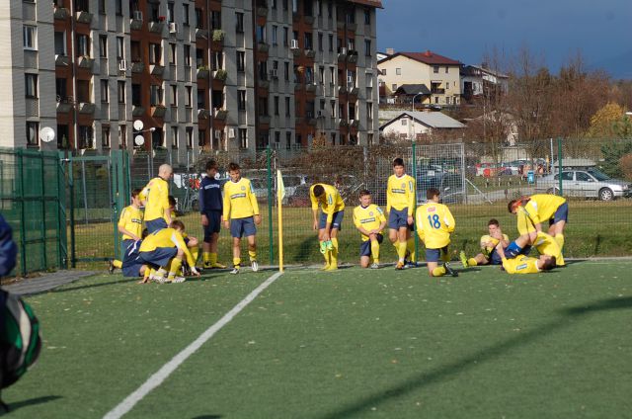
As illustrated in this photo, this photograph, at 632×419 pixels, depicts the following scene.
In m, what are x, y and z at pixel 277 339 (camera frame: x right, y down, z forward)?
(-0.37, 1.26, 11.27)

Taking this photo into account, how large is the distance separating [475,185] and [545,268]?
7.04 metres

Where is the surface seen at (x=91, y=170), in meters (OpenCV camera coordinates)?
(-5.40, -0.94, 27.88)

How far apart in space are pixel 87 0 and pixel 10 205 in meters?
46.9

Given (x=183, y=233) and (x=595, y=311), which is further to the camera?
(x=183, y=233)

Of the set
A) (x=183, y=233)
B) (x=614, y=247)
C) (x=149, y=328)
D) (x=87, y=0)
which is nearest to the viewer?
(x=149, y=328)

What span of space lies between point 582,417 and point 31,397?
4018 mm

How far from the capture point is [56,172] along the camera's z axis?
883 inches

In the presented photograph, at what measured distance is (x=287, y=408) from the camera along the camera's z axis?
26.0ft

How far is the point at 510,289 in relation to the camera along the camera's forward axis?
52.1 feet

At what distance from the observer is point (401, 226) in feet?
67.3

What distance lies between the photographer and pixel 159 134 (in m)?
71.6

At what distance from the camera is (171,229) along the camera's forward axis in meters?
18.4

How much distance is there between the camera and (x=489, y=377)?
351 inches

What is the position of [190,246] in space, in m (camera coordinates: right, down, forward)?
(-2.24, 0.66, 20.58)

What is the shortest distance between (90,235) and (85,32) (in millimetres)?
41804

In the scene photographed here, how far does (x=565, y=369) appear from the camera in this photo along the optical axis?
362 inches

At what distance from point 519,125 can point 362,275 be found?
5301cm

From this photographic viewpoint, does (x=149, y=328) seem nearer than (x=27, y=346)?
No

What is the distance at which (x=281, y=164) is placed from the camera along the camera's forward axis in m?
25.3

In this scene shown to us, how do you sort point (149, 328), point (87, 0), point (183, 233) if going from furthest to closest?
point (87, 0) > point (183, 233) > point (149, 328)

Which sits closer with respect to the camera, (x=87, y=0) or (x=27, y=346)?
(x=27, y=346)

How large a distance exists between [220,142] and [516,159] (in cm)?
5221
